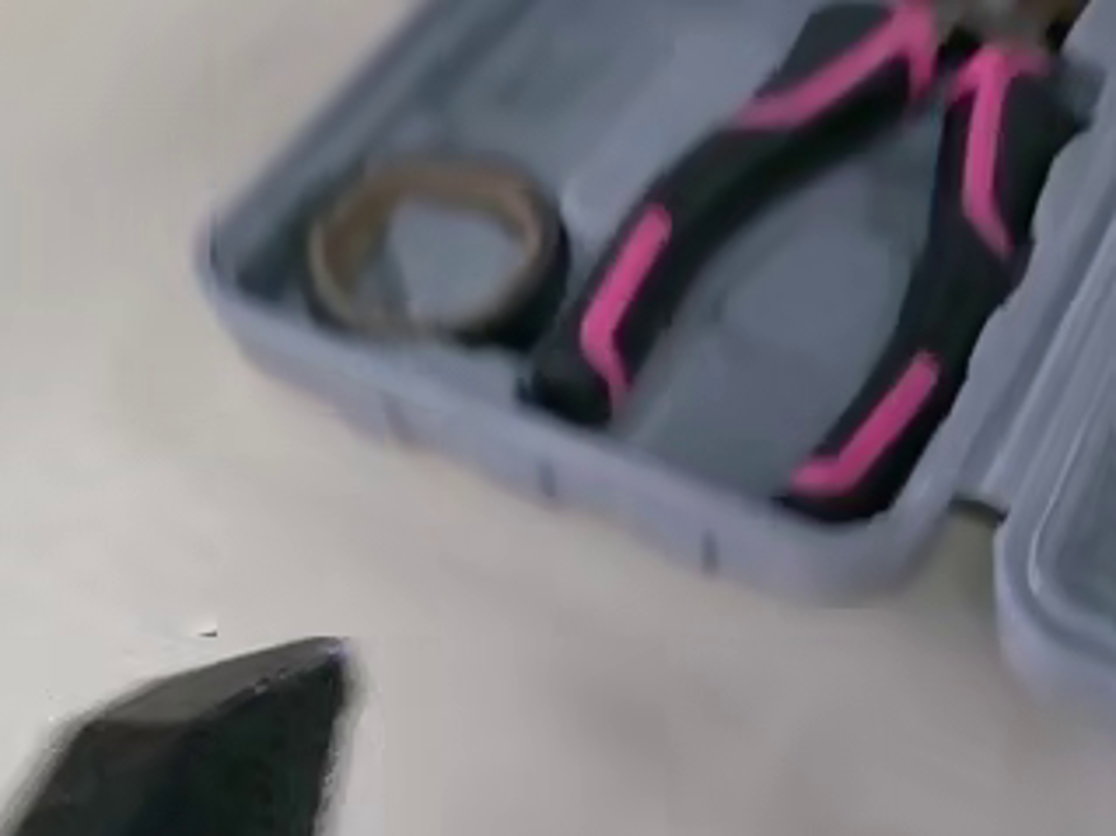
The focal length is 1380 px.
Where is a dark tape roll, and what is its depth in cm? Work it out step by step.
Position in the image: (351, 222)
Endpoints: (301, 238), (566, 257)
Apparent size = sqrt((566 - 301)^2 + (257 - 238)^2) = 266 px
Actual size: about 4.2 cm
Distance from the camera = focal length * actual size / apparent size = 1380 * 4.2 / 266 = 21.8 cm
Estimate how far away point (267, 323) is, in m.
0.200
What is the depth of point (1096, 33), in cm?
24.0
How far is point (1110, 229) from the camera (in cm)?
21.0
